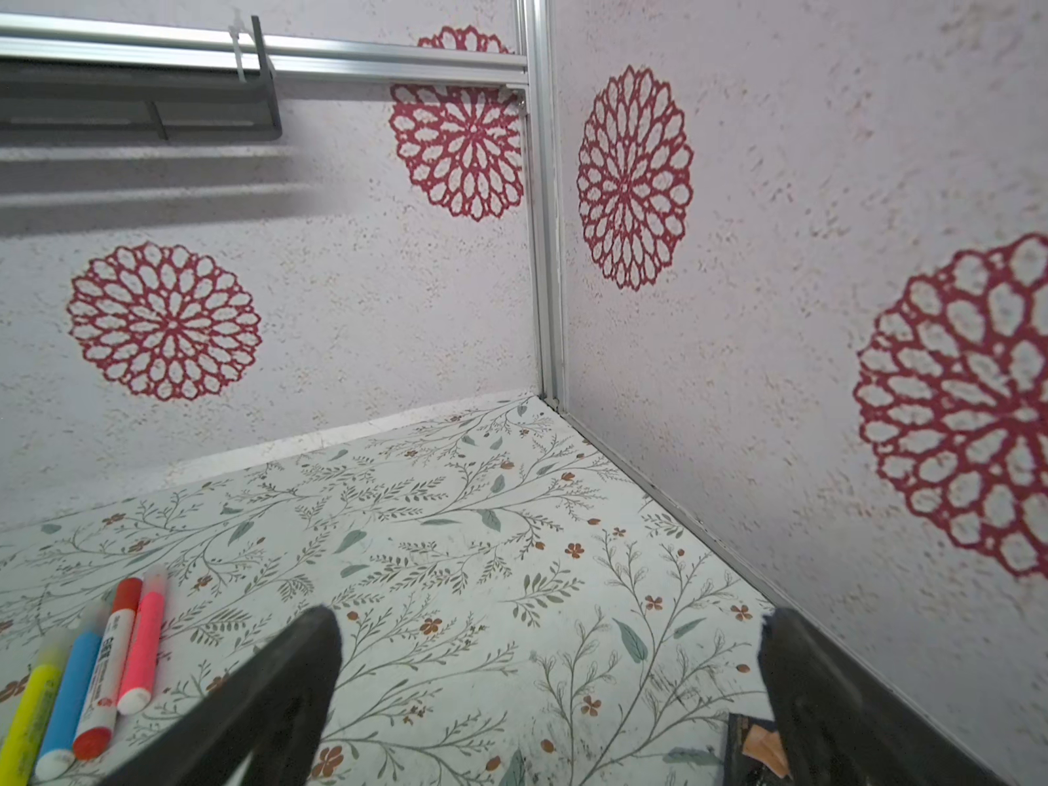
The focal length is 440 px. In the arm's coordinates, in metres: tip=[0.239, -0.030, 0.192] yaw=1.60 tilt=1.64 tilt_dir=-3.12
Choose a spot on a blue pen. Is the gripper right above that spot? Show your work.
Blue pen: pixel (57, 757)
Going straight down, the gripper lands: below the picture
Gap right in the picture ≈ -0.297 m
Gap up in the picture ≈ 0.090 m
Picture right, in the arm's axes = (cos(yaw), sin(yaw)) = (cos(1.60), sin(1.60)) = (-0.029, 1.000)
Picture up, in the arm's axes = (-sin(yaw), cos(yaw)) = (-1.000, -0.029)
Move = gap right * picture right + gap up * picture up = -0.297 * (-0.029, 1.000) + 0.090 * (-1.000, -0.029) = (-0.081, -0.300) m
Goal = tip + move = (0.239, -0.030) + (-0.081, -0.300) = (0.158, -0.330) m
Length of the move = sqrt((-0.081)^2 + (-0.300)^2) = 0.311 m
Lined up (within 0.02 m)? 0.311 >= 0.02, so no
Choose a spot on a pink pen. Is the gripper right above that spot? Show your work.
Pink pen: pixel (140, 667)
Going straight down, the gripper lands: below the picture
Gap right in the picture ≈ -0.287 m
Gap up in the picture ≈ 0.136 m
Picture right, in the arm's axes = (cos(yaw), sin(yaw)) = (cos(1.60), sin(1.60)) = (-0.029, 1.000)
Picture up, in the arm's axes = (-sin(yaw), cos(yaw)) = (-1.000, -0.029)
Move = gap right * picture right + gap up * picture up = -0.287 * (-0.029, 1.000) + 0.136 * (-1.000, -0.029) = (-0.128, -0.291) m
Goal = tip + move = (0.239, -0.030) + (-0.128, -0.291) = (0.111, -0.321) m
Length of the move = sqrt((-0.128)^2 + (-0.291)^2) = 0.318 m
Lined up (within 0.02 m)? 0.318 >= 0.02, so no
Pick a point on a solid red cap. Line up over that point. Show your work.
Solid red cap: pixel (92, 741)
Going straight down, the gripper lands: below the picture
Gap right in the picture ≈ -0.282 m
Gap up in the picture ≈ 0.096 m
Picture right, in the arm's axes = (cos(yaw), sin(yaw)) = (cos(1.60), sin(1.60)) = (-0.029, 1.000)
Picture up, in the arm's axes = (-sin(yaw), cos(yaw)) = (-1.000, -0.029)
Move = gap right * picture right + gap up * picture up = -0.282 * (-0.029, 1.000) + 0.096 * (-1.000, -0.029) = (-0.088, -0.285) m
Goal = tip + move = (0.239, -0.030) + (-0.088, -0.285) = (0.151, -0.315) m
Length of the move = sqrt((-0.088)^2 + (-0.285)^2) = 0.298 m
Lined up already (within 0.02 m)? 0.298 >= 0.02, so no
